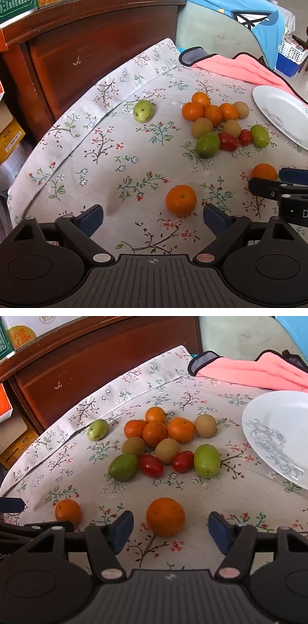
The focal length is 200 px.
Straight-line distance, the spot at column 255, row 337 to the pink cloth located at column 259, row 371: 13.1 cm.
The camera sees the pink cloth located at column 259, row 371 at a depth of 28.9 cm.
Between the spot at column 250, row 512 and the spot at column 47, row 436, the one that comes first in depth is the spot at column 250, row 512.
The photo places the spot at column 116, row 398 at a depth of 35.6 cm.
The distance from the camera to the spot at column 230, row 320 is 34.7 cm.
